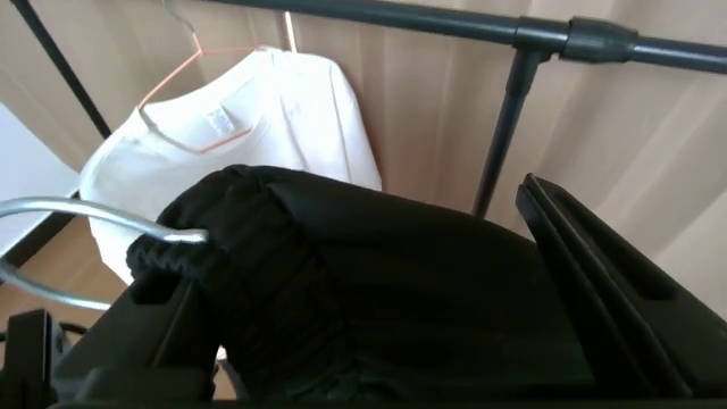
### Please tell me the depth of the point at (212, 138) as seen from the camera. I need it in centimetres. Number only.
58.0

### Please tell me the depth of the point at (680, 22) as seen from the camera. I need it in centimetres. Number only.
43.8

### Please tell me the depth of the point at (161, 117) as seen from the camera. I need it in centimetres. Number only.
53.8

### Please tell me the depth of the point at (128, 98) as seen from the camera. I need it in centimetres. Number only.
109.9

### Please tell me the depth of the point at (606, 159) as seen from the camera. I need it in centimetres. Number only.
67.3

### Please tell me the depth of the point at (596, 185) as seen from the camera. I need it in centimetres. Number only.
72.6

